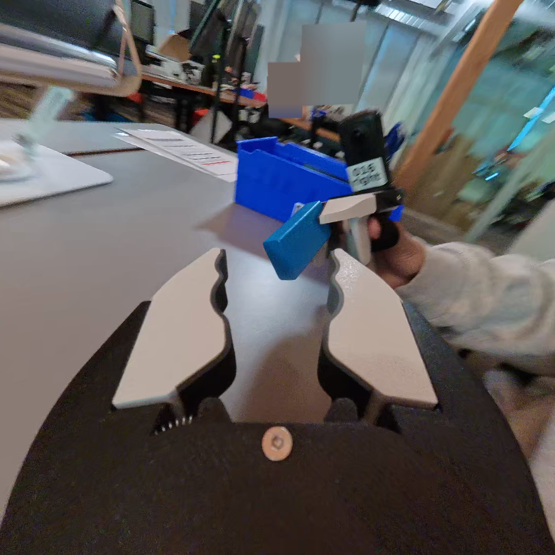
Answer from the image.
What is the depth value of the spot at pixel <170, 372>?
Around 69 millimetres.
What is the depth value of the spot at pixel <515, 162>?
Around 3935 millimetres.
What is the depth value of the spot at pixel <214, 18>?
Around 889 millimetres.
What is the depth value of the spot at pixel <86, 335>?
Around 193 millimetres.
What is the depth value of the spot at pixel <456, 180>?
Around 3764 millimetres.
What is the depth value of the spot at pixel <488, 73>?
Around 4093 millimetres.
